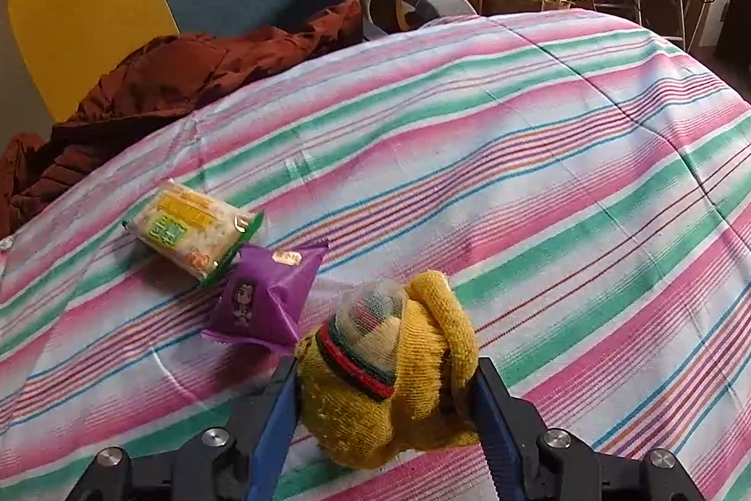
- From the camera's point of view, which is nearer: the yellow knitted hat or the purple packet at [259, 306]? Return JSON.
- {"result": "yellow knitted hat"}
- Measure the width of the yellow knitted hat from the image. Give it in centimetres. Return JSON.
- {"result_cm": 5}
- Depth to the snack packet at [188, 226], please. Give it in centimetres. Return JSON.
- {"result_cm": 21}
- Tell me the distance between the purple packet at [259, 306] and the snack packet at [188, 226]. Give it in centimetres. Return JSON.
- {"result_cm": 9}
